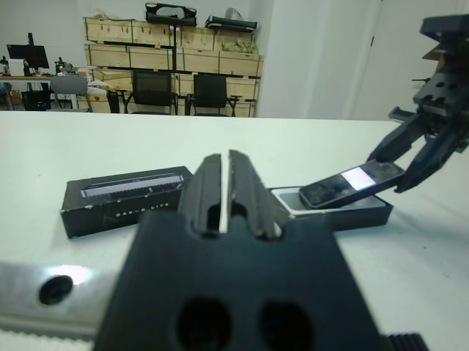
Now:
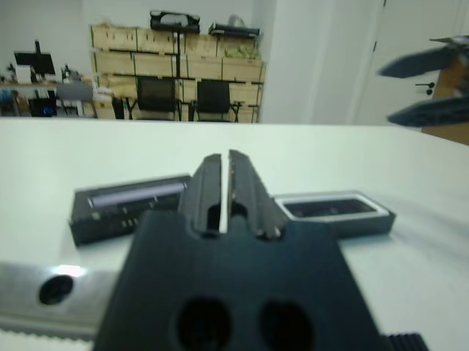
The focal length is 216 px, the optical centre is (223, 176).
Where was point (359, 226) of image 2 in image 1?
[356, 217]
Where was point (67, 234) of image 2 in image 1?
[59, 225]
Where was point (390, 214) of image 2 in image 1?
[386, 205]
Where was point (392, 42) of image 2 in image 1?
[390, 36]
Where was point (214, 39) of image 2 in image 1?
[211, 33]
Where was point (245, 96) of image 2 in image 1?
[242, 90]
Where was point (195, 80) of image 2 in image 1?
[191, 73]
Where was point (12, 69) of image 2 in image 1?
[5, 61]
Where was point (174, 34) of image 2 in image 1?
[170, 26]
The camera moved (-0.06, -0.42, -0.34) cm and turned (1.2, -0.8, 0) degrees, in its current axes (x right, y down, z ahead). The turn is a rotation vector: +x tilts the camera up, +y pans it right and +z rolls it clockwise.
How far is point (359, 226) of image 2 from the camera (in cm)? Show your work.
Match in image 1: (356, 217)
Lens distortion: small
Corrected for the turn = (356, 217) rotated by (-1.2, 0.8, 0) degrees = (361, 222)
Disparity in y = 222 - 226 = -4 px, too small to triangulate
Depth by eye: about 21.4 cm
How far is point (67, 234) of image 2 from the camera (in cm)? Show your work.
Match in image 1: (59, 225)
Lens distortion: small
Corrected for the turn = (59, 225) rotated by (-1.2, 0.8, 0) degrees = (63, 229)
Disparity in y = 229 - 234 = -5 px, too small to triangulate
Depth by eye: about 20.2 cm
